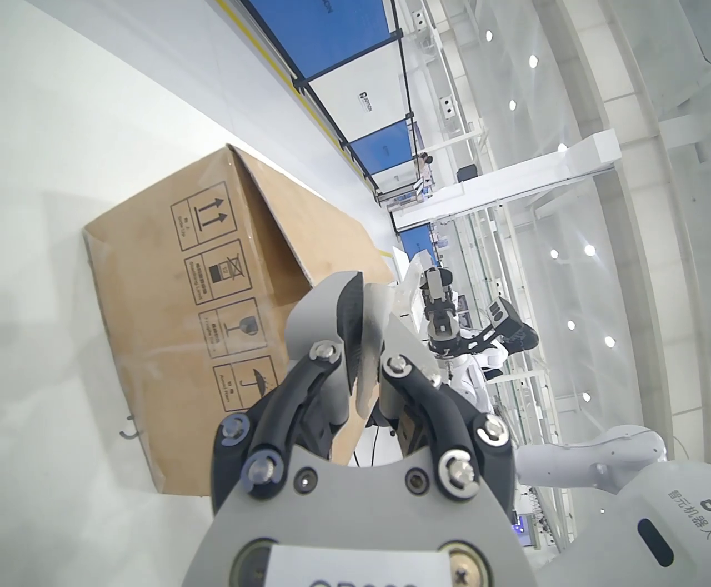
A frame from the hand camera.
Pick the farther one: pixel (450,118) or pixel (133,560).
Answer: pixel (450,118)
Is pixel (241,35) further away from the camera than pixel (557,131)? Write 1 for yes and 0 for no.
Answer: 0
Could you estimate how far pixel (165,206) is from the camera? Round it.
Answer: 0.2 metres
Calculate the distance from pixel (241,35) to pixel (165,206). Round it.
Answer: 2.4 metres
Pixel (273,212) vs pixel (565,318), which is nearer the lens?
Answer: pixel (273,212)
